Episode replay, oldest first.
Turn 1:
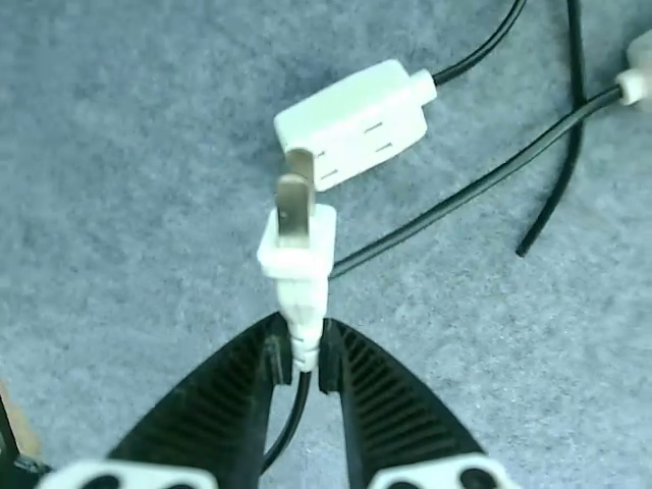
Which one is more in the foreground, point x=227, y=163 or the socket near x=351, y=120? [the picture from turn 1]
It's the socket near x=351, y=120.
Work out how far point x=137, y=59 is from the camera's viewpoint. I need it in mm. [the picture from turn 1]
About 169 mm.
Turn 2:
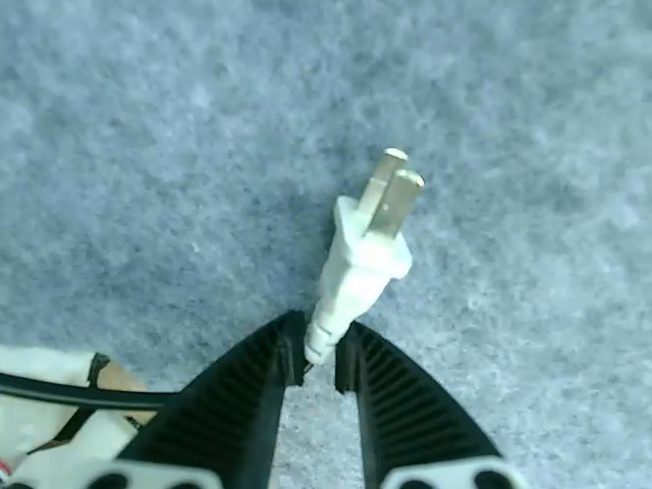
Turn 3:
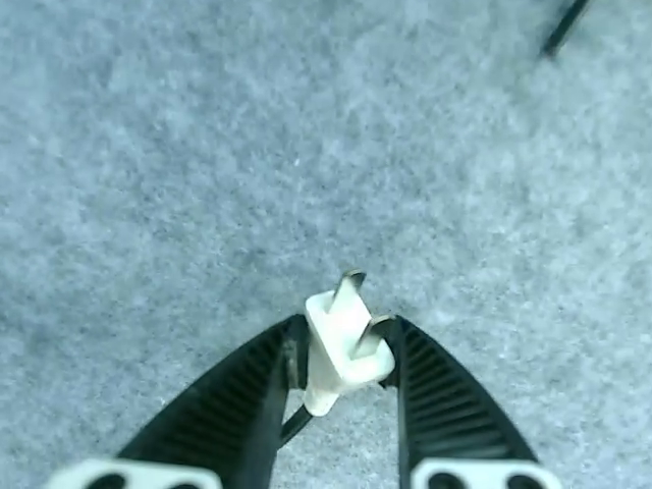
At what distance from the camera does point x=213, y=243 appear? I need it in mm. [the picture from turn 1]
It's 200 mm away.
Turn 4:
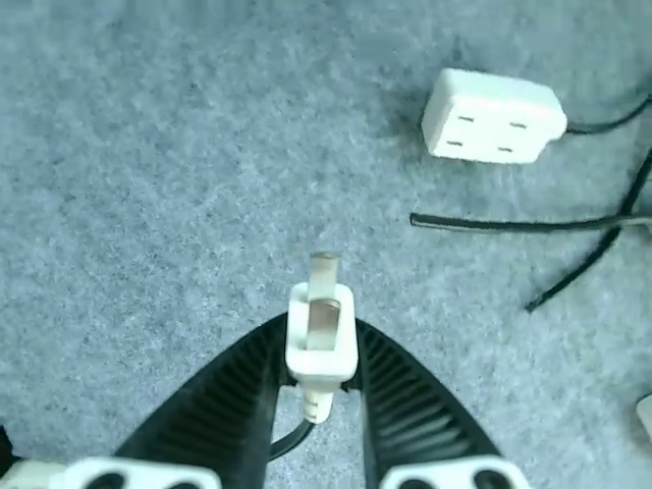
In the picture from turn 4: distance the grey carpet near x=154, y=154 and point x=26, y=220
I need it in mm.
Approximately 59 mm.
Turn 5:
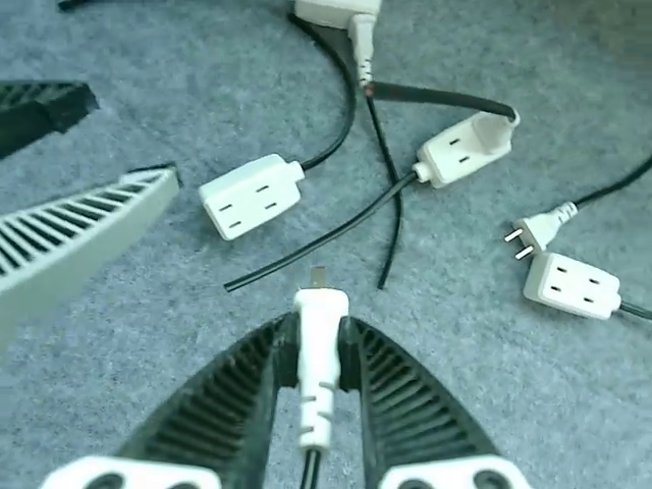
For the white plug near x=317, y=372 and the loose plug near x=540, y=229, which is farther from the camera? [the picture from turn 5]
The farther one is the loose plug.
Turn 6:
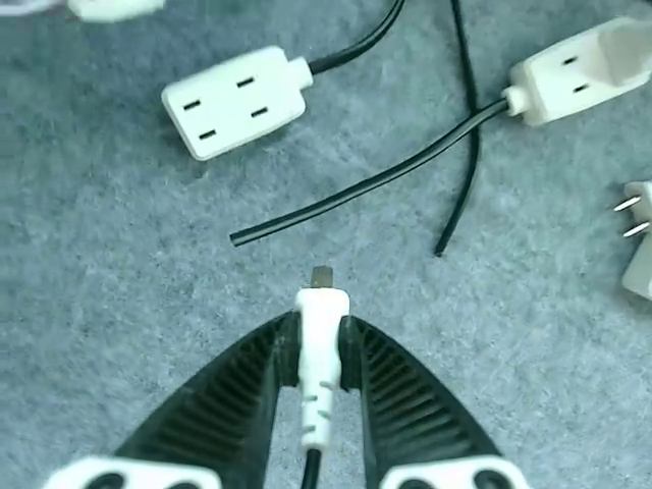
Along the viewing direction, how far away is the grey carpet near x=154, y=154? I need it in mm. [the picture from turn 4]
Maybe 188 mm.
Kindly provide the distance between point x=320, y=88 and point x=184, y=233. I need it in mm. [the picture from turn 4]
It's about 84 mm.
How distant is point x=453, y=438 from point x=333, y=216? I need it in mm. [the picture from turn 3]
~65 mm
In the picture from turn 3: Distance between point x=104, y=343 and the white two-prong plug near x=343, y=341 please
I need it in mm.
It's about 77 mm.
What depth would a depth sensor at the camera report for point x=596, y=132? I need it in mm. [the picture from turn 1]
The depth is 178 mm.
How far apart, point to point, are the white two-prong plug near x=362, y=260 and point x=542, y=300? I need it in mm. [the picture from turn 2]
Around 50 mm, point to point.
